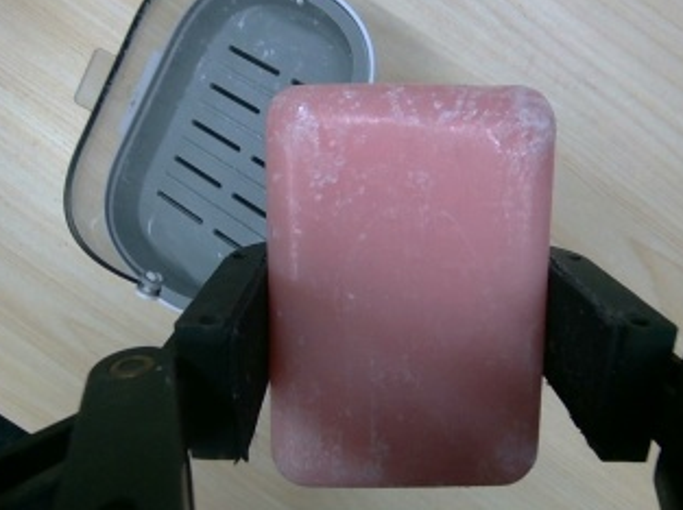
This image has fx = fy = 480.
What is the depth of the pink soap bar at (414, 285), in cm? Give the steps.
Actual span ≈ 4.6 cm
Edge pixels: (271, 285), (546, 285)
Span in pixels = 546 - 271 = 275 px
Depth = focal length × actual span / span in pixels = 480 × 4.6 / 275 = 8.0 cm
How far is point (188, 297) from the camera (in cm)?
18.2
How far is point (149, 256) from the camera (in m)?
0.191
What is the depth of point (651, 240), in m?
0.219
